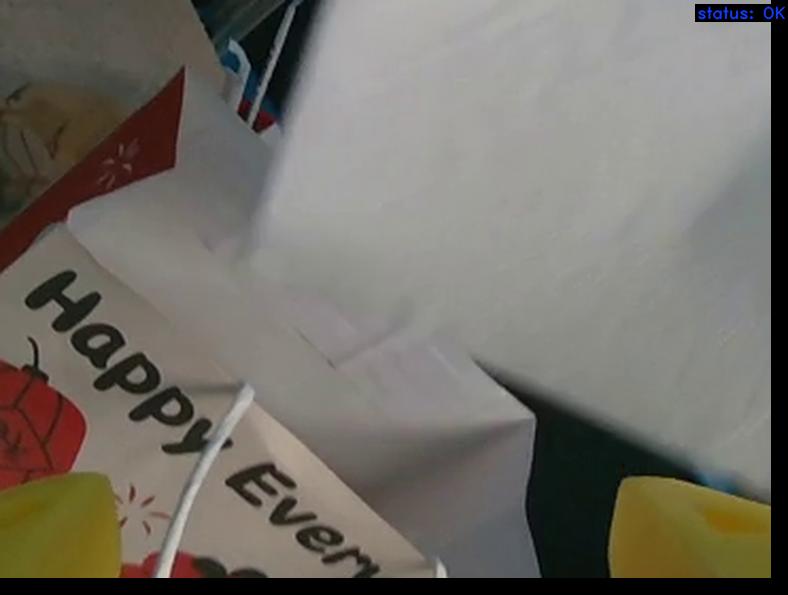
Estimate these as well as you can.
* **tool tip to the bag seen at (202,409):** 5.3 inches
